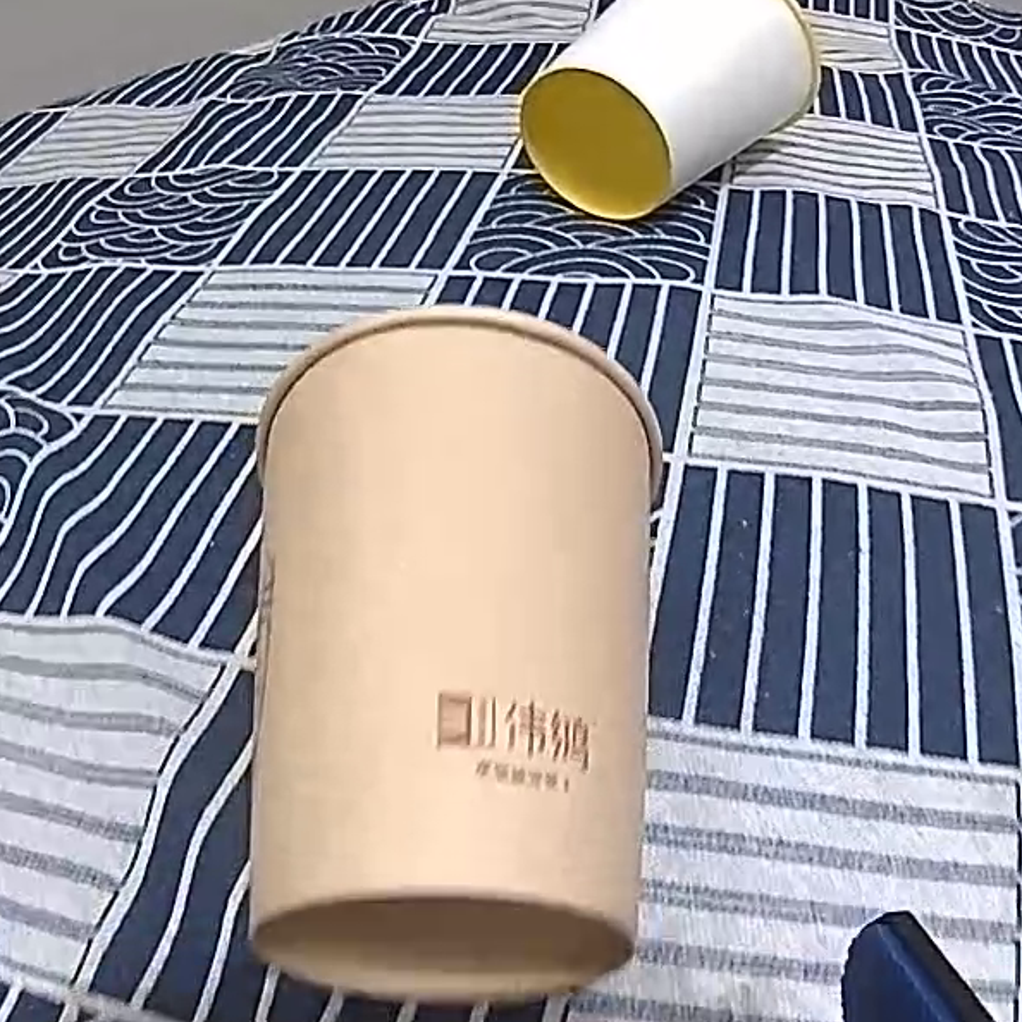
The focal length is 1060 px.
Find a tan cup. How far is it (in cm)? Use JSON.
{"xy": [451, 659], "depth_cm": 12.6}
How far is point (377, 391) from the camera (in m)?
0.146
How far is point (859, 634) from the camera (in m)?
0.189
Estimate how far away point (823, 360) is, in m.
0.248
